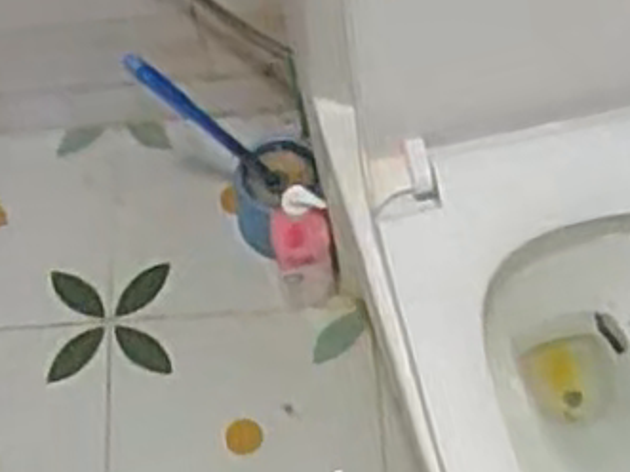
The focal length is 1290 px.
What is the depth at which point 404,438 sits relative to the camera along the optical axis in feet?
4.369

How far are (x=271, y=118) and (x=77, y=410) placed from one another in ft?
1.341

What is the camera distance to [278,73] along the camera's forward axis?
4.830 ft

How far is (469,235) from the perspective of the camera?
3.422ft

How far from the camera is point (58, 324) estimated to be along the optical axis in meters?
1.433

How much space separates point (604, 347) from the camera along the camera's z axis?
1179 millimetres

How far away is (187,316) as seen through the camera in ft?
4.691

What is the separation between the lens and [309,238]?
130.4 cm

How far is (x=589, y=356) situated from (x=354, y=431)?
0.916 feet

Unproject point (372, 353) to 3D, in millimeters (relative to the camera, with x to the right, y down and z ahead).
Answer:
(60, 125, 1370)

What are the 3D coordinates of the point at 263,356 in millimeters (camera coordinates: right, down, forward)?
(-56, 131, 1397)

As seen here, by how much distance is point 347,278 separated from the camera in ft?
4.608

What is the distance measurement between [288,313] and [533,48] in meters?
0.481

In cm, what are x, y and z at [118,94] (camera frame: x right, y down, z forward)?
(-23.0, -16.6, 150.6)

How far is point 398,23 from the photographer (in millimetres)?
1050
